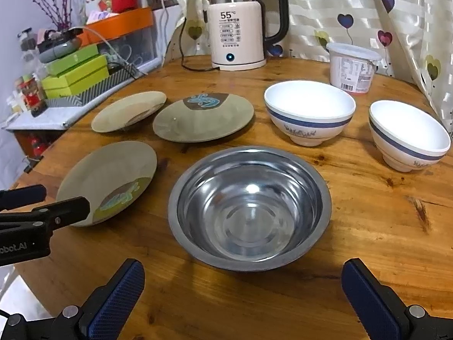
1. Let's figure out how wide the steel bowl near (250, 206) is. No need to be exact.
5 inches
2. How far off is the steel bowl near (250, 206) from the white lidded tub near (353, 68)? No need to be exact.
14 inches
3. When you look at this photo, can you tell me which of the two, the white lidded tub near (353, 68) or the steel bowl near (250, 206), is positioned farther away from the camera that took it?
the white lidded tub
